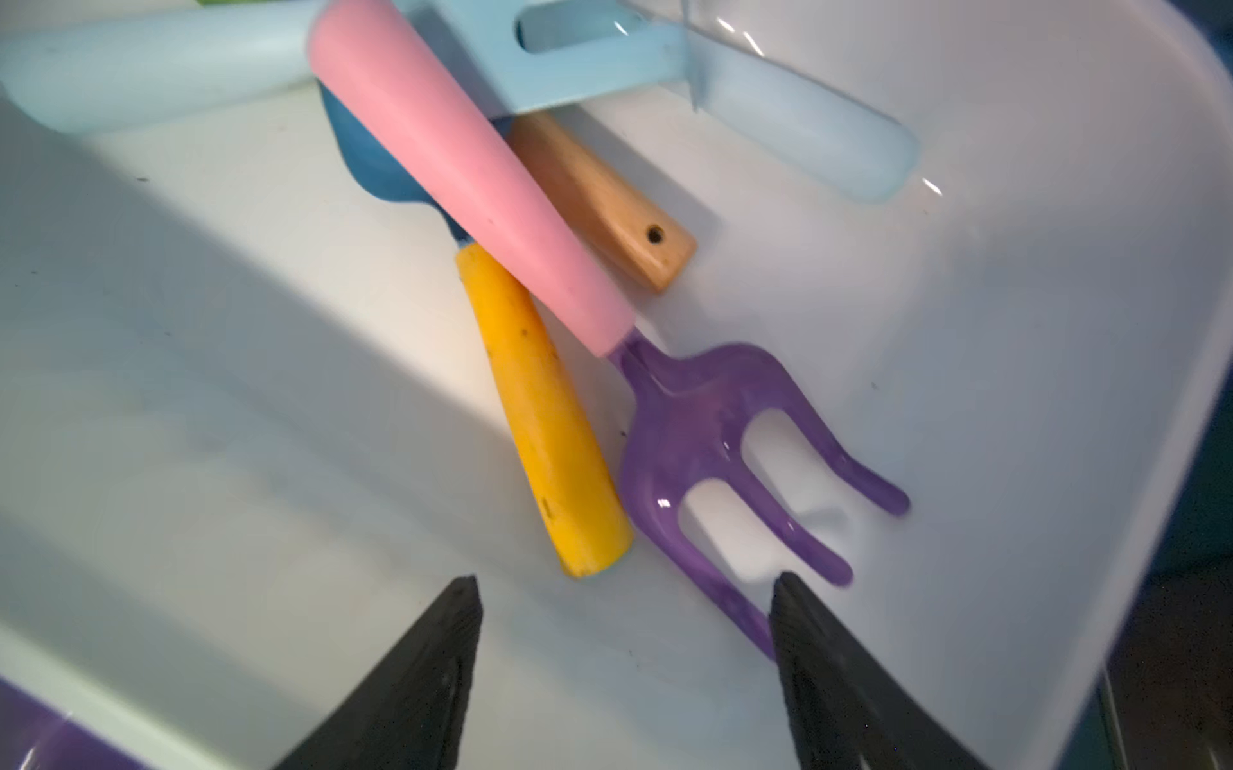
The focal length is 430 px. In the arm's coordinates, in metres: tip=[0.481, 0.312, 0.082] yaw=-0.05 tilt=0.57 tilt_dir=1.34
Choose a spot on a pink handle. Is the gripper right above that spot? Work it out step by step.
Pink handle: at (370, 57)
Going straight down, the gripper lands at: (603, 559)
Error right in the picture: about -0.058 m
Error up in the picture: about 0.117 m
Picture right, in the arm's axes = (cos(yaw), sin(yaw)) = (cos(-0.05), sin(-0.05)) = (0.999, -0.050)
Picture up, in the arm's axes = (-sin(yaw), cos(yaw)) = (0.050, 0.999)
Move = error right * picture right + error up * picture up = -0.058 * (0.999, -0.050) + 0.117 * (0.050, 0.999) = (-0.052, 0.120) m
Target = tip + move = (0.481, 0.312) + (-0.052, 0.120) = (0.429, 0.432) m
Distance to move = sqrt((-0.052)^2 + 0.120^2) = 0.131 m
Lined up (within 0.02 m)? 0.131 >= 0.02, so no
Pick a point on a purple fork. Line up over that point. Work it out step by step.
Purple fork: at (704, 396)
Going straight down, the gripper lands at: (603, 559)
Error right in the picture: about 0.035 m
Error up in the picture: about 0.047 m
Picture right, in the arm's axes = (cos(yaw), sin(yaw)) = (cos(-0.05), sin(-0.05)) = (0.999, -0.050)
Picture up, in the arm's axes = (-sin(yaw), cos(yaw)) = (0.050, 0.999)
Move = error right * picture right + error up * picture up = 0.035 * (0.999, -0.050) + 0.047 * (0.050, 0.999) = (0.037, 0.045) m
Target = tip + move = (0.481, 0.312) + (0.037, 0.045) = (0.518, 0.357) m
Distance to move = sqrt(0.037^2 + 0.045^2) = 0.058 m
Lined up before the move (within 0.02 m)? 0.058 >= 0.02, so no
